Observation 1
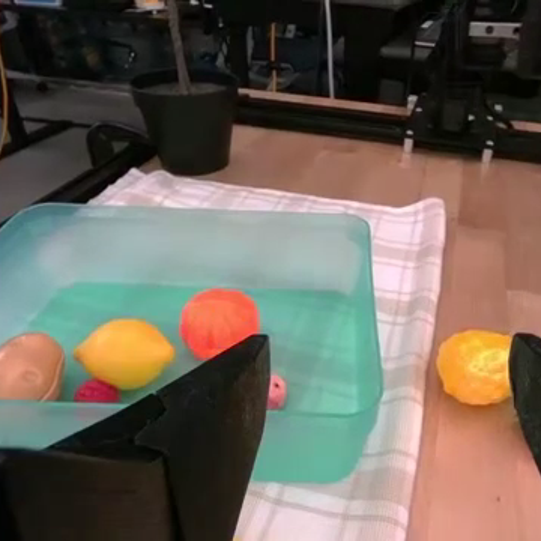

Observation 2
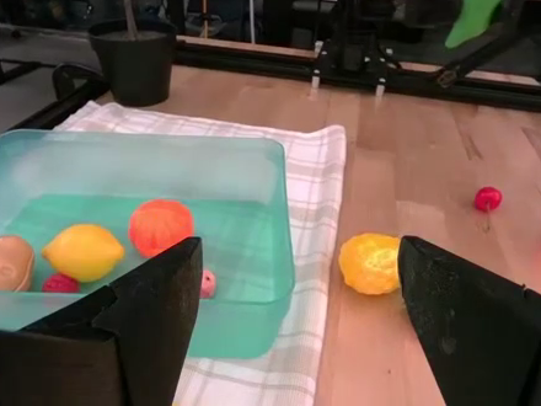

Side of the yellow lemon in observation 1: left.
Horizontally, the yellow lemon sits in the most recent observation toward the left.
